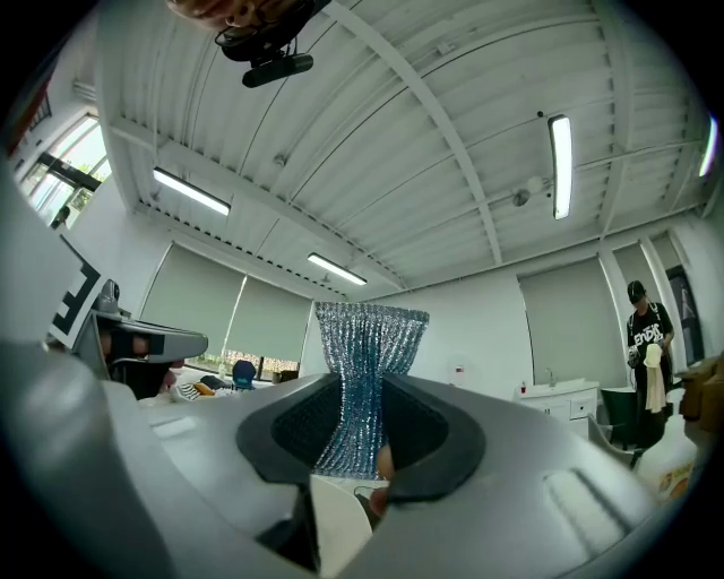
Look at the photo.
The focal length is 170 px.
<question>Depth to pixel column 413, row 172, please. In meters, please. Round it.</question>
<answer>about 1.5 metres</answer>
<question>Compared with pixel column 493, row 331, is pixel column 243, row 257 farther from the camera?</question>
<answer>yes</answer>
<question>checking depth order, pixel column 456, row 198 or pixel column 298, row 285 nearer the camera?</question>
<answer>pixel column 456, row 198</answer>
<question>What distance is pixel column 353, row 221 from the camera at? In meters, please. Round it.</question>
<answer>about 2.2 metres</answer>
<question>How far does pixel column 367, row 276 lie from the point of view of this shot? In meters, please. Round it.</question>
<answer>about 3.6 metres</answer>
